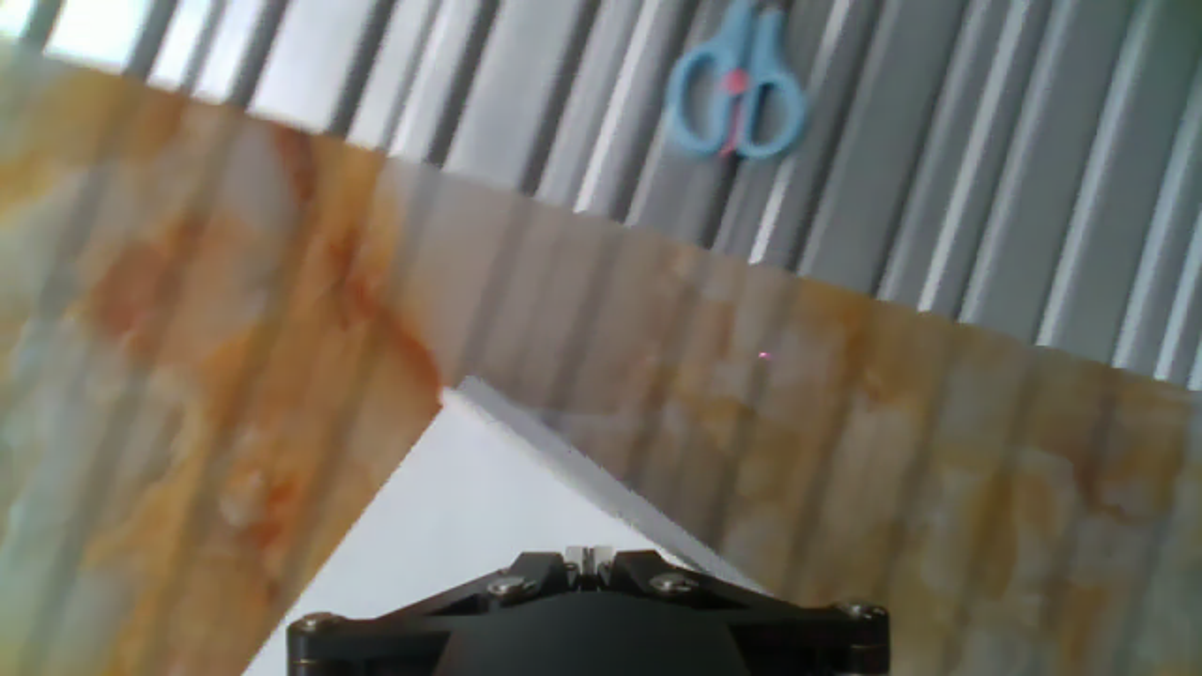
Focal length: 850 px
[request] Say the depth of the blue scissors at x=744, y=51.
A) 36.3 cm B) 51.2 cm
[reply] A)
